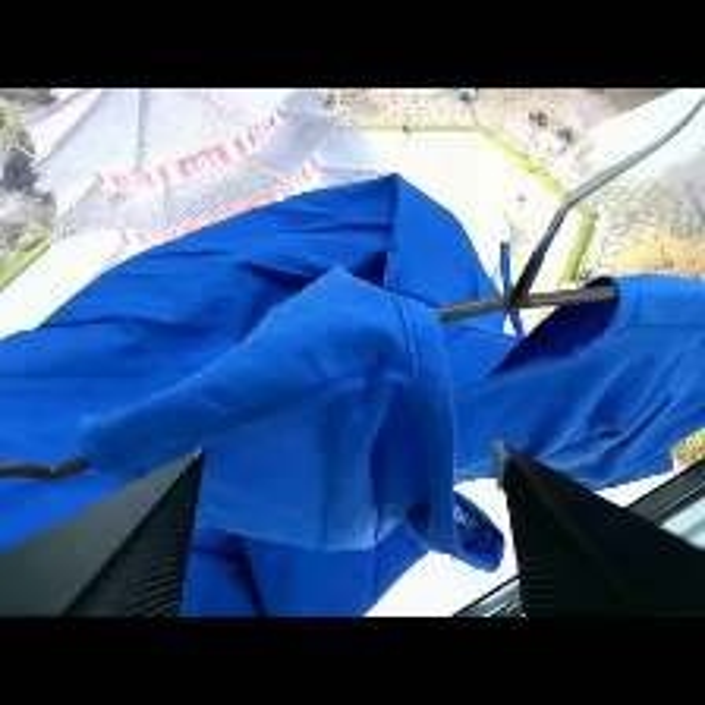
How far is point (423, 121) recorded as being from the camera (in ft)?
2.389

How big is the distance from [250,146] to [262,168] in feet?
0.083

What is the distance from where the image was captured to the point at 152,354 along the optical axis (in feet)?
1.948

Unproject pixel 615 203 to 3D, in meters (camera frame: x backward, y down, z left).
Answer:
(-0.718, -0.153, -0.272)

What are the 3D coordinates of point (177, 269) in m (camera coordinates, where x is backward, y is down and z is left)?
(-0.616, -0.077, 0.123)

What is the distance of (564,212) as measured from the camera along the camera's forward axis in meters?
0.704

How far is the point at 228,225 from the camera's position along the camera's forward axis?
24.96 inches

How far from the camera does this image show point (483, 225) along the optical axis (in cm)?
69.8

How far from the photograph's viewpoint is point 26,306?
62.8 centimetres

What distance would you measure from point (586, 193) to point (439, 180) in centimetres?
14.1

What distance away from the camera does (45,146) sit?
66.9 centimetres

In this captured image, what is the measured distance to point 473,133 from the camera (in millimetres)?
731

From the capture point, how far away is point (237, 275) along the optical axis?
60.8 centimetres

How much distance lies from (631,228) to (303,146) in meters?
0.316

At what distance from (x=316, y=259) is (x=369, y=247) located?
0.046m

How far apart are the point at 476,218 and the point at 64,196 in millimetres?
369

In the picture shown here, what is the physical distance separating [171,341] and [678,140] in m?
0.533

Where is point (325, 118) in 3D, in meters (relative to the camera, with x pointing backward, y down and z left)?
(-0.714, -0.232, 0.003)
